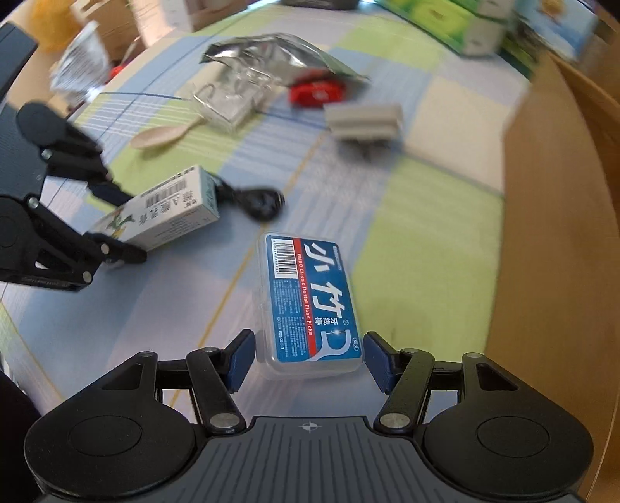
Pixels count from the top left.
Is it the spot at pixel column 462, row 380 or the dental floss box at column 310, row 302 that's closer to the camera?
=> the spot at pixel column 462, row 380
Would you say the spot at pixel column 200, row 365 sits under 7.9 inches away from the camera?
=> yes
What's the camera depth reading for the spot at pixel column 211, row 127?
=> about 10.5 inches
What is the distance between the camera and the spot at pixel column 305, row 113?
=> about 10.5 inches
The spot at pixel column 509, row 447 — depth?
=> about 1.6 inches
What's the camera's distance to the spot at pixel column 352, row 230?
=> about 8.6 inches
